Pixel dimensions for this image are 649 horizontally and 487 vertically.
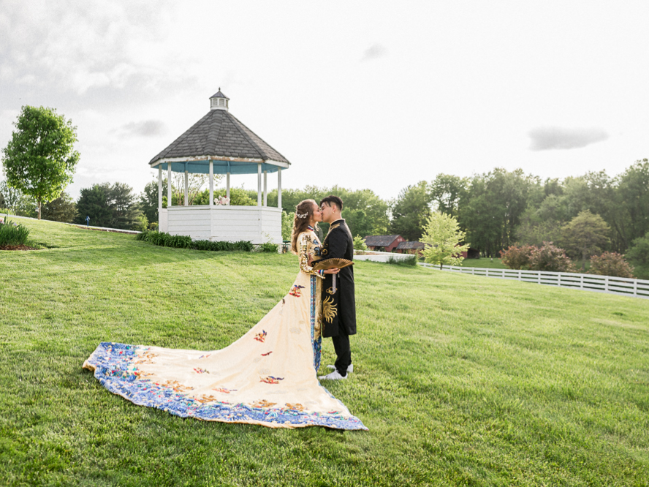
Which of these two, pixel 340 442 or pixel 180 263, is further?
pixel 180 263

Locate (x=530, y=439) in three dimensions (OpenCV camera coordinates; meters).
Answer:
(1.85, 1.76, 3.66)

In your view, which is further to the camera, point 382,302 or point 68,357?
point 382,302

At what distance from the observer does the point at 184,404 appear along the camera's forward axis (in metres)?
3.90

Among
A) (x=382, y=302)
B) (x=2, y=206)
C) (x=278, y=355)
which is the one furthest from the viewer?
(x=2, y=206)

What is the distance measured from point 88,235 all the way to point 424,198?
58.0 metres

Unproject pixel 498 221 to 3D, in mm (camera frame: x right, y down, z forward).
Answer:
(25659, -3160, 60097)

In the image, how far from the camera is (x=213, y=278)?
417 inches

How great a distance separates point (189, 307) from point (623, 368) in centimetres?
731

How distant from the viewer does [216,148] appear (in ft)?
56.0

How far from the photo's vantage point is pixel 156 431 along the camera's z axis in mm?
3475

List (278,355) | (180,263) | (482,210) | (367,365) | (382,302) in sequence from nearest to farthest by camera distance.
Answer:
(278,355), (367,365), (382,302), (180,263), (482,210)

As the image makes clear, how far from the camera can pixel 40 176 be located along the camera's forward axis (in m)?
27.2

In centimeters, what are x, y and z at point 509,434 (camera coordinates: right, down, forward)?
(169, 175, 374)

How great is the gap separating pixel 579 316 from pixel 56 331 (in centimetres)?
1085

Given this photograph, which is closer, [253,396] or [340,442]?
[340,442]

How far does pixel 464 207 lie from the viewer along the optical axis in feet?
209

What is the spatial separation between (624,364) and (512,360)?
176 centimetres

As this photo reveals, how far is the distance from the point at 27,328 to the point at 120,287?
118 inches

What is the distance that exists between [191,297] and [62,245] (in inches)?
307

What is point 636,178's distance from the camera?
4814cm

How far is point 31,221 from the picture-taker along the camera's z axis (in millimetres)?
18641

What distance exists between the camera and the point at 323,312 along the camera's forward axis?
16.2ft
